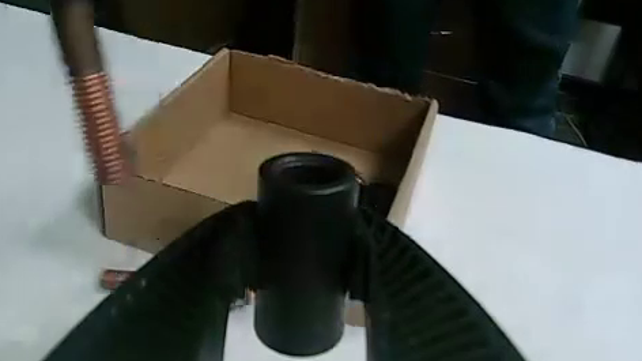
- Edge to edge, how wide is the sleeve? (in centimeters) Digits only.
= 2.1
- wondering how long the sleeve is
(in centimeters) Digits only.
= 4.6
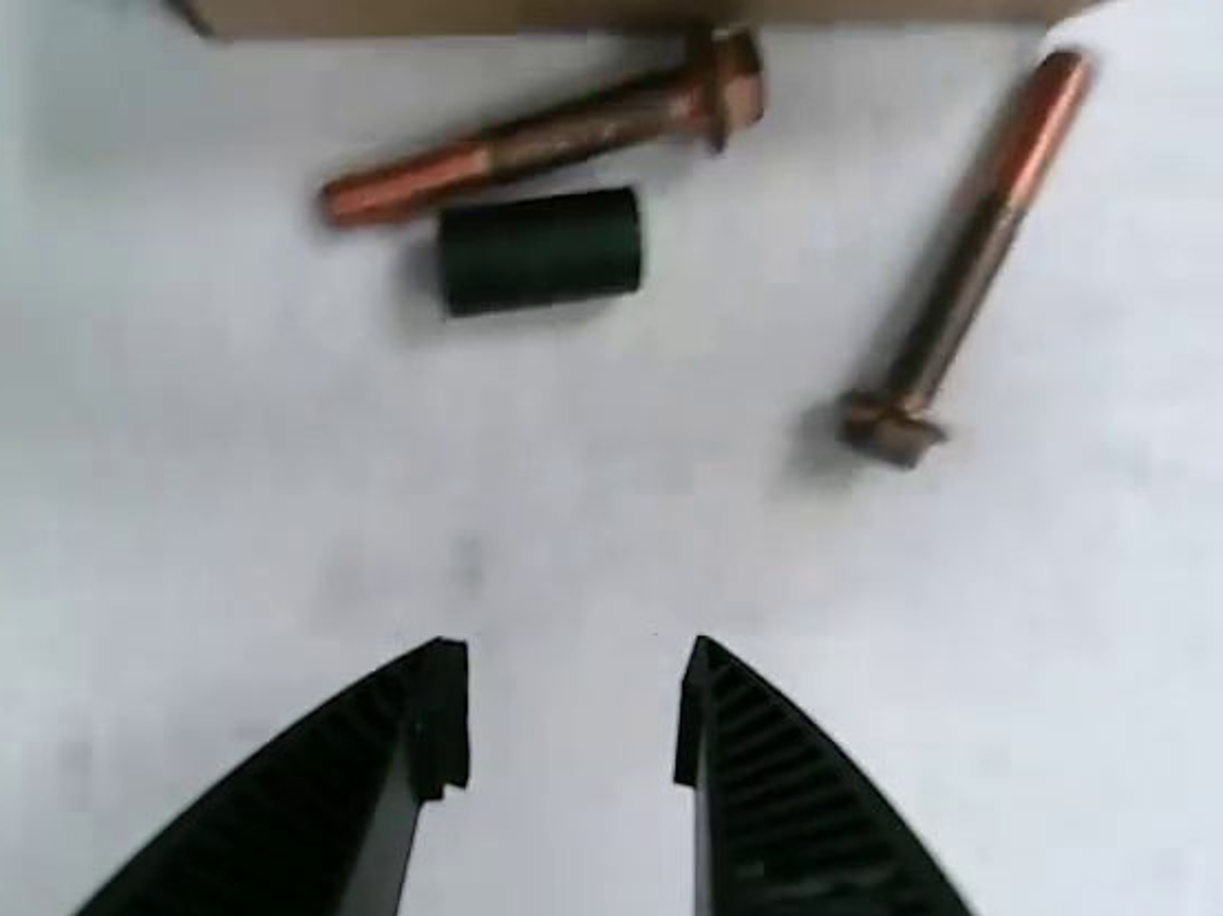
- Edge to edge, how wide is the loose sleeve? (in centimeters) Digits only.
= 1.8
- wondering how long the loose sleeve is
(in centimeters) Digits only.
= 3.6
